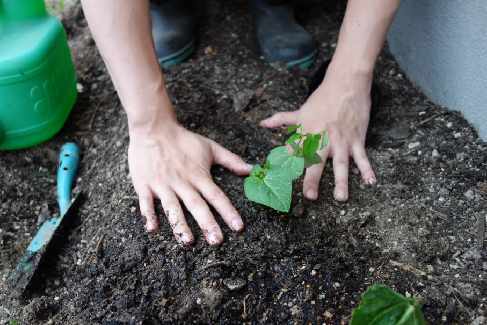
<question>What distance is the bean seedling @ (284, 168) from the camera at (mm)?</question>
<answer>715 mm</answer>
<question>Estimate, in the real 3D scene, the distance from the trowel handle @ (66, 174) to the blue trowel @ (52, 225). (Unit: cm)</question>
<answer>9.5 cm</answer>
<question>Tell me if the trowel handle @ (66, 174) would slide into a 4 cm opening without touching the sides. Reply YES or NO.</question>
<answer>YES</answer>
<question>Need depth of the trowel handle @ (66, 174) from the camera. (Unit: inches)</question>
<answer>35.1 in</answer>
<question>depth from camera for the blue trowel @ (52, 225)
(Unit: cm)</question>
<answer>83.1 cm</answer>
